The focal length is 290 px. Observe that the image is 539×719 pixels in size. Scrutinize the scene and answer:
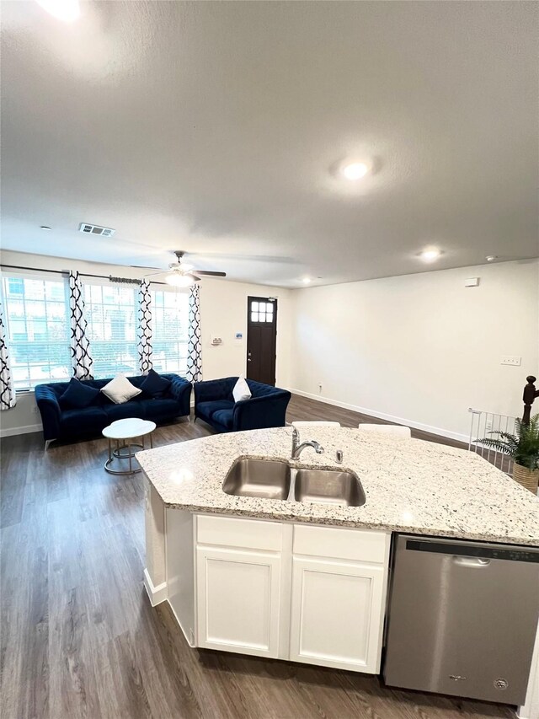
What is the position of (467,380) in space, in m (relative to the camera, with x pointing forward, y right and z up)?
(4.49, 3.10, -0.33)

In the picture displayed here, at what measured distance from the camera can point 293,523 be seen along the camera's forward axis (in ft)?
4.30

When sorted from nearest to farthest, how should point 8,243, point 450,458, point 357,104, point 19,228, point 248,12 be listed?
point 248,12 → point 357,104 → point 450,458 → point 19,228 → point 8,243

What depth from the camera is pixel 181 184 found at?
2076 mm

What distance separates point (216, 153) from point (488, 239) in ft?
9.93

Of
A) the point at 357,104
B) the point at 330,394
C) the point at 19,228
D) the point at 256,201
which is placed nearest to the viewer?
the point at 357,104

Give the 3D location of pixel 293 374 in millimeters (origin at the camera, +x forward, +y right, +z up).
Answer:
(7727, 646, -408)

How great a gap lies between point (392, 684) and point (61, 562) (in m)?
2.19

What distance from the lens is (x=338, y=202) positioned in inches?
91.4

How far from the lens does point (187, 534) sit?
4.77 feet

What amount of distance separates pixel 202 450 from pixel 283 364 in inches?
234

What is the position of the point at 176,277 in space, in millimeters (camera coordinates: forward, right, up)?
(3752, -1216, 1067)

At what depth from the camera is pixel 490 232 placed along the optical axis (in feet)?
9.45

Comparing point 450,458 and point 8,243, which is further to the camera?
point 8,243

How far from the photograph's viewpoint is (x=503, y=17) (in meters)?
0.92

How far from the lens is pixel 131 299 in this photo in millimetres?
5309

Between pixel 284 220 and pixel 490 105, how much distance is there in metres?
1.69

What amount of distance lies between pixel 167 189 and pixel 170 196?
129 mm

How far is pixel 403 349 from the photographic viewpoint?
527 centimetres

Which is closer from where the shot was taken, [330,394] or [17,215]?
[17,215]

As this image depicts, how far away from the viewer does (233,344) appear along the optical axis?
21.9 feet

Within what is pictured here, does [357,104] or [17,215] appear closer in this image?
[357,104]

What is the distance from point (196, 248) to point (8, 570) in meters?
3.48
